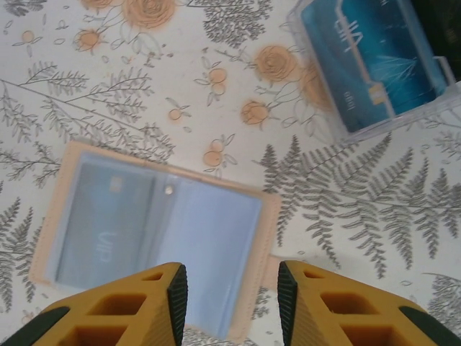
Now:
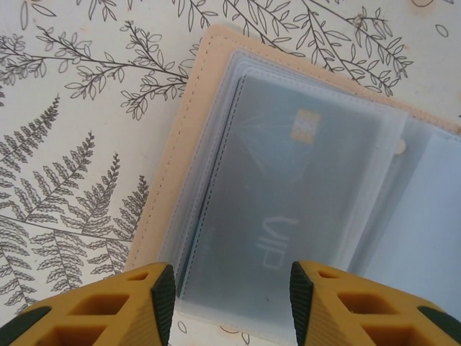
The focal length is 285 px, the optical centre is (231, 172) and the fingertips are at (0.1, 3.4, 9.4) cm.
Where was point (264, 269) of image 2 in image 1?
[101, 262]
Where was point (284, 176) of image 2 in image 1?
[107, 209]
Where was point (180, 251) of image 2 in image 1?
[57, 255]
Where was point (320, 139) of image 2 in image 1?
[124, 189]
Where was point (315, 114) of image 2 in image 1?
[120, 178]
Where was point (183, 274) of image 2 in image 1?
[59, 268]
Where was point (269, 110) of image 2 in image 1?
[96, 178]
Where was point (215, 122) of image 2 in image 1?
[72, 187]
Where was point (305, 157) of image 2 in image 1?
[117, 199]
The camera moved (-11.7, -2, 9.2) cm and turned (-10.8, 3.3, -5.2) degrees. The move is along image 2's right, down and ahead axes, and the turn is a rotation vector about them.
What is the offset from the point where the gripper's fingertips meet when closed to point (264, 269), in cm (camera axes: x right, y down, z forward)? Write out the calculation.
Same point in image 1: (101, 262)
Lens distortion: small
With the camera's turn undone = (101, 262) rotated by (10.8, -3.3, 5.2) degrees = (81, 195)
Parallax in x = 81 - 264 = -183 px
Pixels from centre = 81 - 231 = -150 px
Depth = (focal length * move right - pixels from centre * move ahead) / parallax = (285 * (-11.7) - (-150) * 9.2) / (-183) = (-3334.5 - (-1380)) / (-183) = -1954.5 / (-183) = 10.7 cm
Right of the camera = (x - centre x) * depth / focal length = (264 - 231) * 10.7 / 285 = 1.2 cm
Down from the camera = (y - centre y) * depth / focal length = (269 - 172) * 10.7 / 285 = 3.6 cm
Offset = (right, down, depth) - fingertips = (1.2, 3.6, 10.7) - (0.1, 3.4, 9.4) = (1.1, 0.2, 1.3) cm
Between the fingers? maybe
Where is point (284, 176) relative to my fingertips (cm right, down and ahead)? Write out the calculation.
Same point in image 1: (107, 209)
Lens distortion: small
With the camera's turn undone = (107, 209) rotated by (10.8, -3.3, 5.2) degrees = (87, 143)
Parallax in x = 87 - 284 = -197 px
Pixels from centre = 87 - 231 = -144 px
Depth = (focal length * move right - pixels from centre * move ahead) / parallax = (285 * (-11.7) - (-144) * 9.2) / (-197) = (-3334.5 - (-1324.8)) / (-197) = -2009.7 / (-197) = 10.2 cm
Right of the camera = (x - centre x) * depth / focal length = (284 - 231) * 10.2 / 285 = 1.9 cm
Down from the camera = (y - centre y) * depth / focal length = (176 - 172) * 10.2 / 285 = 0.1 cm
Offset = (right, down, depth) - fingertips = (1.9, 0.1, 10.2) - (0.1, 3.4, 9.4) = (1.8, -3.3, 0.8) cm
Between the fingers? no
